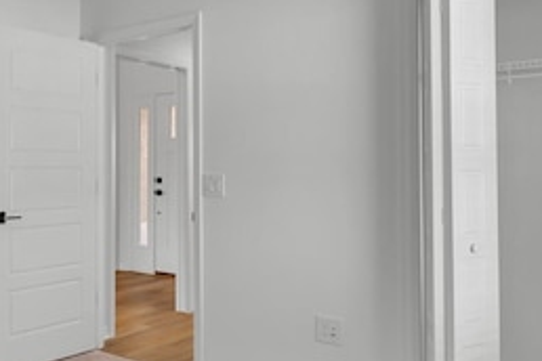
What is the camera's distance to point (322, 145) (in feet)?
10.9

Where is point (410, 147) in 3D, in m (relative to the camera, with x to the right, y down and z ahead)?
(0.59, -0.15, 3.10)

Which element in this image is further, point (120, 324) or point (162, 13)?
point (120, 324)

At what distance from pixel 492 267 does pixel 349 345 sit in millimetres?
731

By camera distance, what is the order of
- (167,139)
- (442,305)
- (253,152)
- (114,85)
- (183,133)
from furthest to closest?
(167,139) → (183,133) → (114,85) → (253,152) → (442,305)

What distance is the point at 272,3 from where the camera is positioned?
3447mm

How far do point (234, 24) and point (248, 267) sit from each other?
4.29 ft

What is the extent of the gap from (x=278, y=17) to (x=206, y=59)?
1.53 feet

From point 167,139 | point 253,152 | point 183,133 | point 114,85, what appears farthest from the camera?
point 167,139

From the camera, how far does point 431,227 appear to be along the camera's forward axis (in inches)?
118

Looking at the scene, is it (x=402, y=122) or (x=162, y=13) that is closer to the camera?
(x=402, y=122)

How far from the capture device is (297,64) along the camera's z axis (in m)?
3.38

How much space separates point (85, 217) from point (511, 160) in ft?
7.90

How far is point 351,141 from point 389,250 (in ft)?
1.73

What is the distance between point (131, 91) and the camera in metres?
7.16

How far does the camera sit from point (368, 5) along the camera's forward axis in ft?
10.5

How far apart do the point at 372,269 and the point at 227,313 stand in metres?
0.85

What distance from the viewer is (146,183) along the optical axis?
23.3 ft

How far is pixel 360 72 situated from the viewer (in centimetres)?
322

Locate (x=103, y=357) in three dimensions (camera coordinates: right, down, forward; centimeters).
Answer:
(-104, 110, 399)

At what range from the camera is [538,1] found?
3.53 meters

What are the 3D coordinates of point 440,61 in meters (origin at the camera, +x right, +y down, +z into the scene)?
(0.66, -0.49, 2.87)
